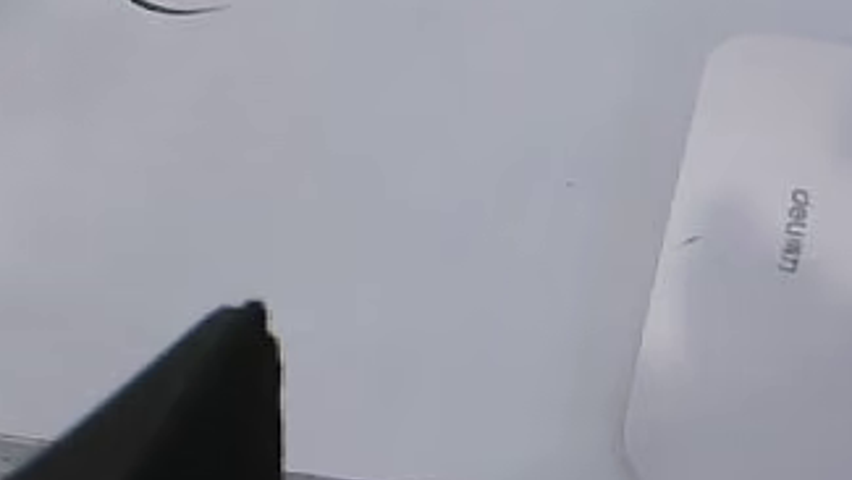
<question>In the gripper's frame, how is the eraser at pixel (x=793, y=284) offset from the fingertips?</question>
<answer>Right 4.8 centimetres / down 9.0 centimetres / forward 15.9 centimetres.</answer>
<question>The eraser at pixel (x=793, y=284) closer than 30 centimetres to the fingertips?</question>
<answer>Yes.</answer>
